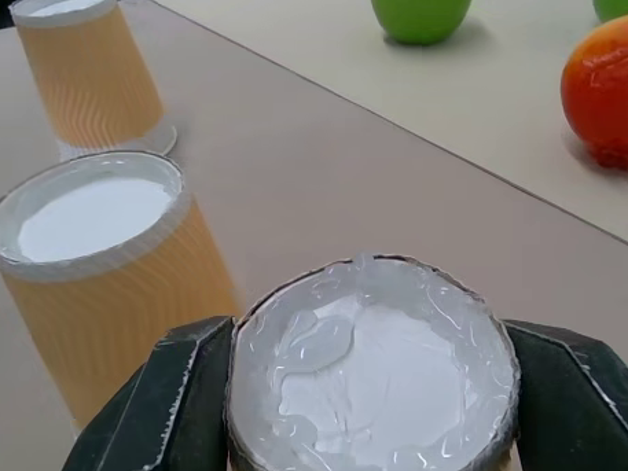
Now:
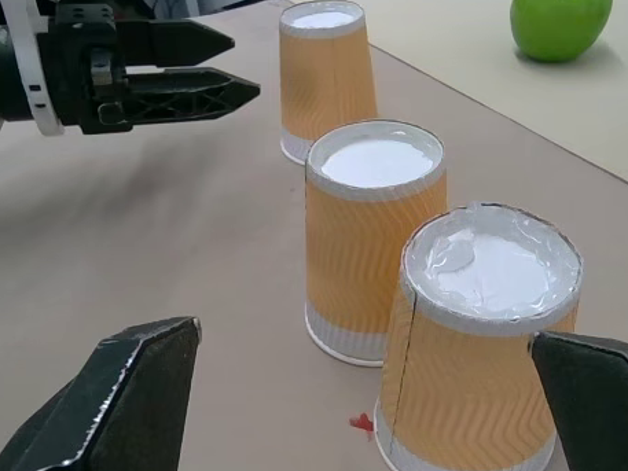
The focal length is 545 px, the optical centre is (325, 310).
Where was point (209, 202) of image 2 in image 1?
hidden
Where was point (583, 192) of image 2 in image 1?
[445, 190]
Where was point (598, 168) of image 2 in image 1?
[463, 159]
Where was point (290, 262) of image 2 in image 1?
hidden
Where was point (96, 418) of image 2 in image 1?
on the gripper
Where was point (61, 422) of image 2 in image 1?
on the gripper
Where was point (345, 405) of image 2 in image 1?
out of view
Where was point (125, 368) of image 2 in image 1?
on the gripper
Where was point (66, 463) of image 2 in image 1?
on the gripper
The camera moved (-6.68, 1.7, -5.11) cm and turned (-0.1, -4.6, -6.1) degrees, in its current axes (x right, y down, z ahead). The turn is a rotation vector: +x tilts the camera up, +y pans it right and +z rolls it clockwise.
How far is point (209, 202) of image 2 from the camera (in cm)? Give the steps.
In image 1: hidden, so can't triangulate
Depth ~ 35.5 cm
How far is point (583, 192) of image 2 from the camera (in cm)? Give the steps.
In image 1: (445, 190)
Lens distortion: small
With the camera's turn undone = (445, 190) rotated by (0.1, 4.6, 6.1) degrees = (504, 202)
Shift in x = 504 - 583 = -79 px
Pixels from centre = 504 - 325 = 179 px
Depth = (focal length * move right - pixels from centre * move ahead) / shift = (545 * (-6.68) - 179 * (-5.11)) / (-79) = (-3640.6 - (-914.69)) / (-79) = -2725.91 / (-79) = 34.5 cm
